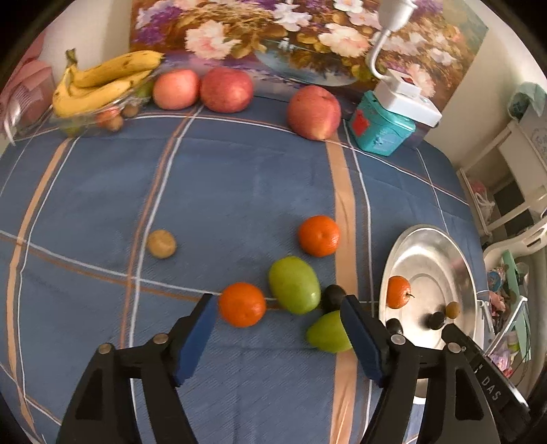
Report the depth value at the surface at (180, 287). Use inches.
6.7 inches

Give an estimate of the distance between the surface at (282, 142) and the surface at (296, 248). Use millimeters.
146 millimeters

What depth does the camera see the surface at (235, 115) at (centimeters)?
26.1 centimeters

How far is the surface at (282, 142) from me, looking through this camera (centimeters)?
25.7 centimeters

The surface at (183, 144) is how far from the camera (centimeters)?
22.2 centimeters

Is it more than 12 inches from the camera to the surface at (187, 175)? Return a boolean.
false

